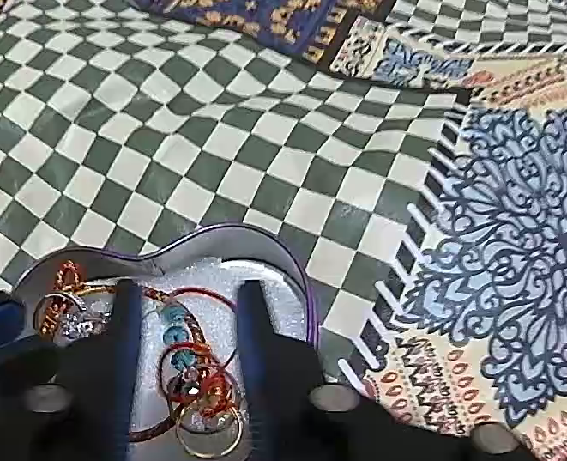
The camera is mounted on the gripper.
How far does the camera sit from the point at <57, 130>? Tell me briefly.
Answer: Estimated at 0.213 metres.
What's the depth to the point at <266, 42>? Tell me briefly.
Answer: Maybe 0.272 metres.
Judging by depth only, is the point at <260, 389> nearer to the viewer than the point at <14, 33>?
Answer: yep
